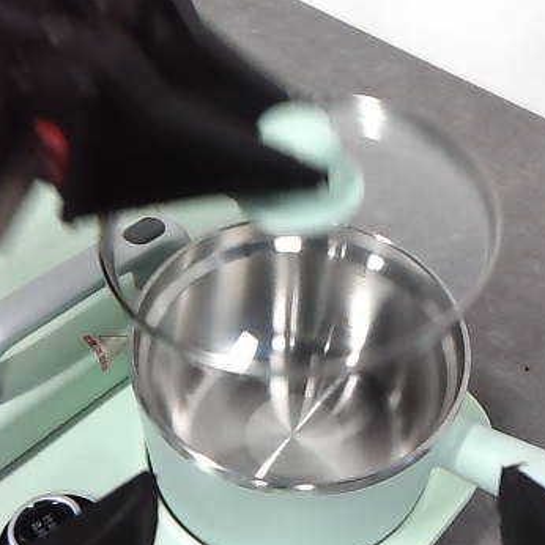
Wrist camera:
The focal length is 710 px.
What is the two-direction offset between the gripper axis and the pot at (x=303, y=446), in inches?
It's 0.5 inches left and 5.1 inches down.
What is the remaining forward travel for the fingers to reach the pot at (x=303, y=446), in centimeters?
22.8 centimeters more.
